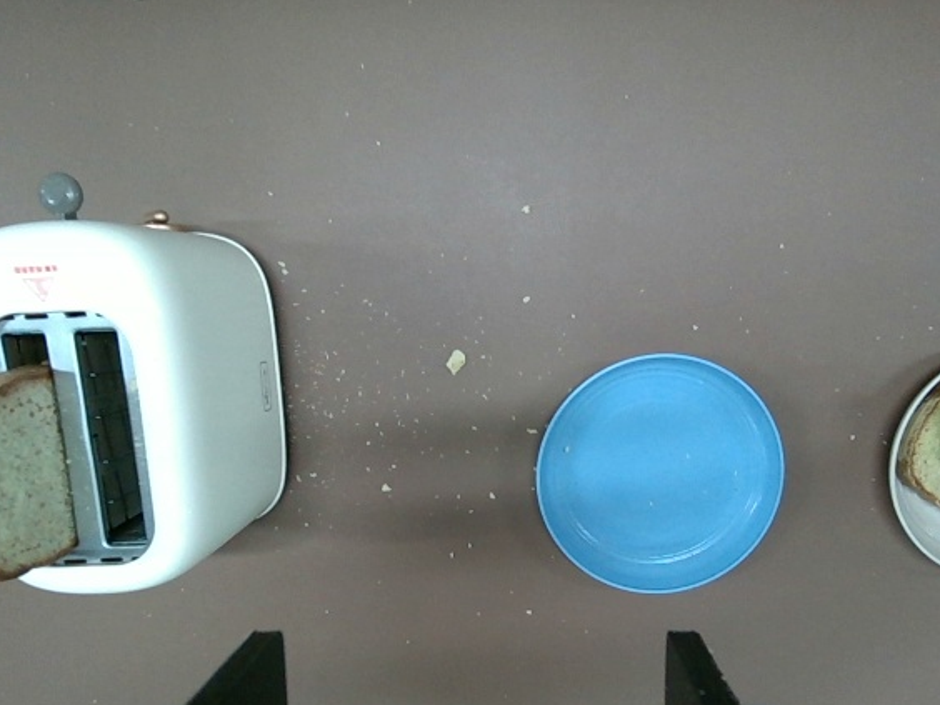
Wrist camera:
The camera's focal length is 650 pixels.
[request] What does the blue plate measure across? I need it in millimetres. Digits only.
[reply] 197
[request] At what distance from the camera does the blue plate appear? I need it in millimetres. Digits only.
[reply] 534
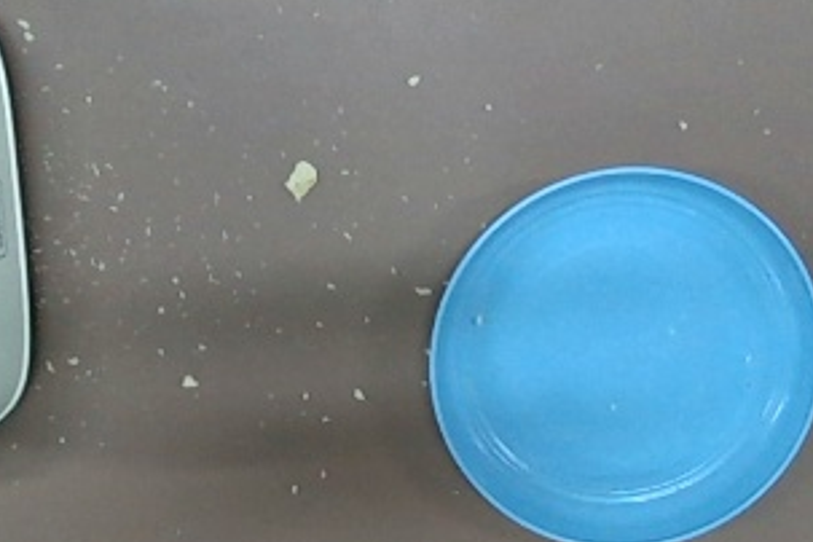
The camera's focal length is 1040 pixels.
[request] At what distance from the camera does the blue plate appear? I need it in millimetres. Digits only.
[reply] 539
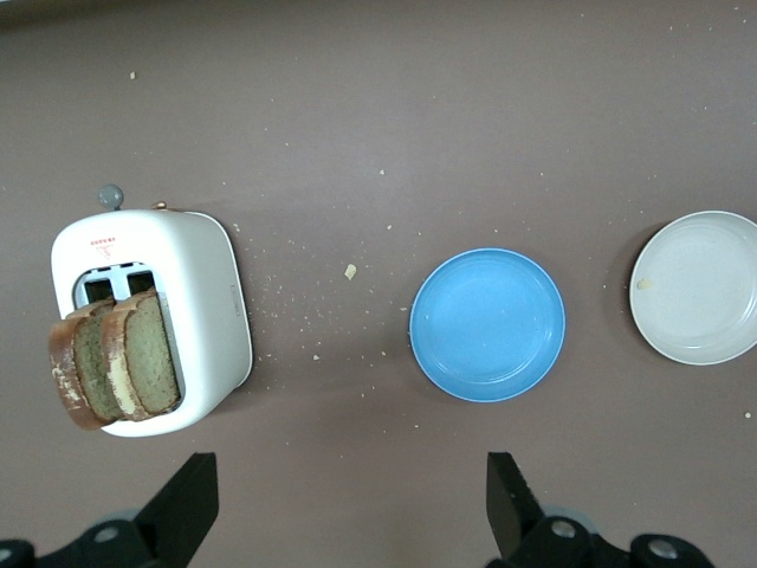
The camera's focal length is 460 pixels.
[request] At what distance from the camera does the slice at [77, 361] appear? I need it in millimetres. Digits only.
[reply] 370
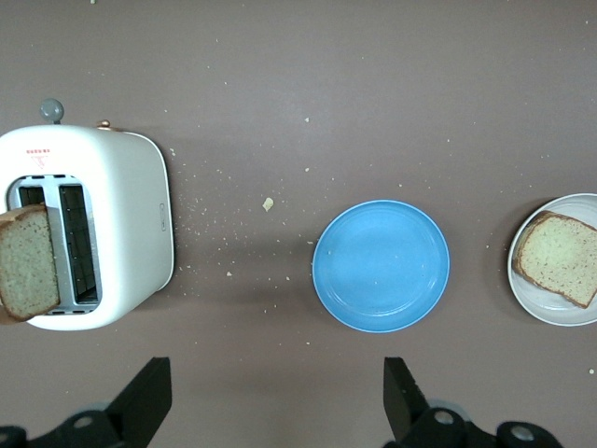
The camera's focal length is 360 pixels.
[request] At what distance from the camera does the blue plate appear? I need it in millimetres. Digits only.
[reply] 537
